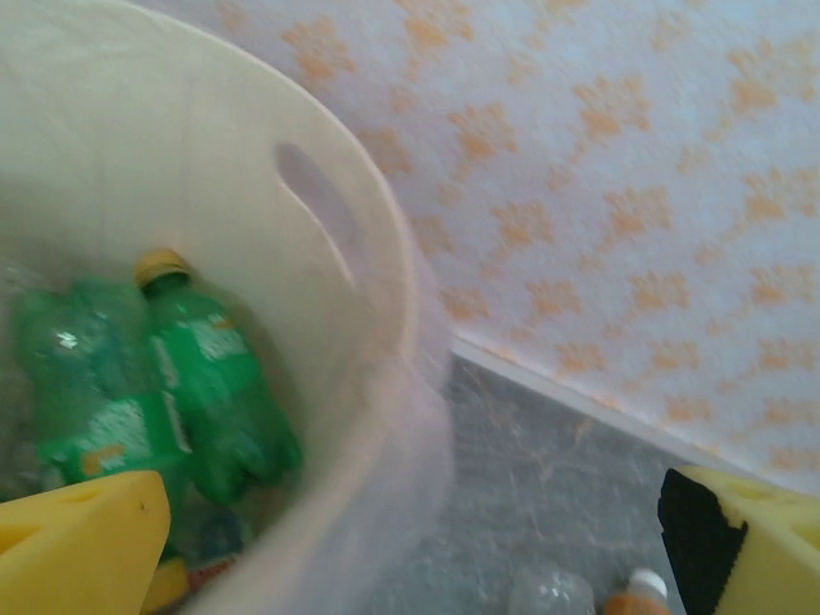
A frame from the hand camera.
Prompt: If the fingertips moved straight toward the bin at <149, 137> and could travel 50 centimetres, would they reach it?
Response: yes

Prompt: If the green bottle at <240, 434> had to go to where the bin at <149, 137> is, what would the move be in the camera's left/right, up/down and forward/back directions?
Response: 5.0 centimetres left, 15.8 centimetres up, 0.2 centimetres forward

